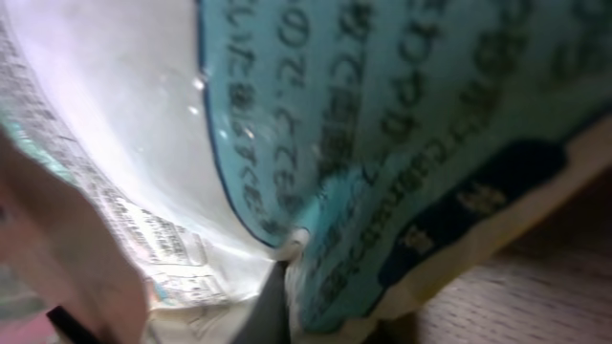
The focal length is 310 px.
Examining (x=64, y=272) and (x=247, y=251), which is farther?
(x=64, y=272)

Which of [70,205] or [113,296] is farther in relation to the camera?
[113,296]

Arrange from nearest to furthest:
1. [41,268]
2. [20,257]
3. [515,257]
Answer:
[515,257] → [41,268] → [20,257]

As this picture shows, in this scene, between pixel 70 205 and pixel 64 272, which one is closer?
pixel 70 205

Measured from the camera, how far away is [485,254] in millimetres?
74

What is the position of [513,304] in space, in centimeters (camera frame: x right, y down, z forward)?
(5.4, 3.5, 7.9)

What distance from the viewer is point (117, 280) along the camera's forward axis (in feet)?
0.851

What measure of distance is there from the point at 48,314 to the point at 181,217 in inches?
22.78

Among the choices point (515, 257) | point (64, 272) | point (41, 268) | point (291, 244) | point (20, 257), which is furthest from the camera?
point (20, 257)

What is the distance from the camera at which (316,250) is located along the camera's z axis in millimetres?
83

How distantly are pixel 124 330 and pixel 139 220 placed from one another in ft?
0.900

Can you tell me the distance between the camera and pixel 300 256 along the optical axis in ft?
0.296

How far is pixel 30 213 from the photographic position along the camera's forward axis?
1.108 ft

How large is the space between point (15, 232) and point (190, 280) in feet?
1.568

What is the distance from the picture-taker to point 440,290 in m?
0.081

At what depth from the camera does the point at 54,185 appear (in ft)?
0.816

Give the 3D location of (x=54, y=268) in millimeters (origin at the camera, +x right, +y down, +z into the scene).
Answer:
(-317, 125, 390)

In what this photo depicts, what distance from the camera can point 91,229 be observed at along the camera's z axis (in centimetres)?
24.2

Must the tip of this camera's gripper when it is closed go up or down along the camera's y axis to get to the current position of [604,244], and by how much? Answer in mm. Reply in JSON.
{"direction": "up", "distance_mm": 20}

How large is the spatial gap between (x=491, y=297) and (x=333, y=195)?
5.1cm

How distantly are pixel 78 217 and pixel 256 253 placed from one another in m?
0.215

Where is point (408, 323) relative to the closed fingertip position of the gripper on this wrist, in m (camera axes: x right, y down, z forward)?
(0.035, 0.016, 0.007)

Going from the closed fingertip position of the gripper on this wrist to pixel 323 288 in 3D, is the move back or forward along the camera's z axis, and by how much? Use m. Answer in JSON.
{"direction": "back", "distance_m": 0.022}

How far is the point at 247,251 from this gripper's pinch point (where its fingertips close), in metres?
0.026

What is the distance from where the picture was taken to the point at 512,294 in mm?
79

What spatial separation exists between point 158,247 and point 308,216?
73mm

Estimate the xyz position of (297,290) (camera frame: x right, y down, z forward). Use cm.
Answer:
(-0.1, 2.9, 7.4)
